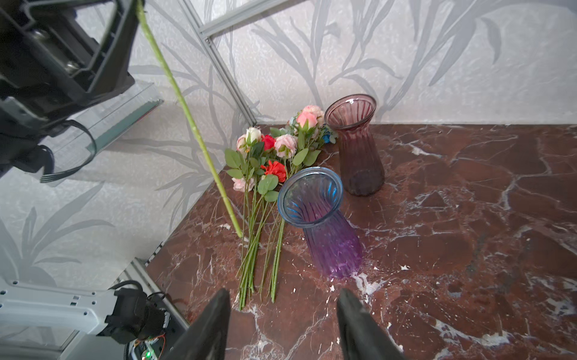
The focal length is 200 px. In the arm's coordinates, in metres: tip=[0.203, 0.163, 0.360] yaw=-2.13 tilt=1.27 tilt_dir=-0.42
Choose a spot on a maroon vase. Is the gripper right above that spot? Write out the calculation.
Maroon vase: pixel (355, 149)
Where the gripper would land: below the picture
Gap right in the picture: about 0.082 m
Gap up in the picture: about 0.308 m
Picture right, in the arm's axes = (cos(yaw), sin(yaw)) = (cos(-2.13), sin(-2.13)) = (-0.531, -0.848)
Picture up, in the arm's axes = (-sin(yaw), cos(yaw)) = (0.848, -0.531)
Move = gap right * picture right + gap up * picture up = 0.082 * (-0.531, -0.848) + 0.308 * (0.848, -0.531) = (0.218, -0.233) m
Target = tip + move = (0.203, 0.163) + (0.218, -0.233) = (0.421, -0.070) m
Distance to move = sqrt(0.218^2 + (-0.233)^2) = 0.319 m
Lined up (within 0.02 m)? 0.319 >= 0.02, so no
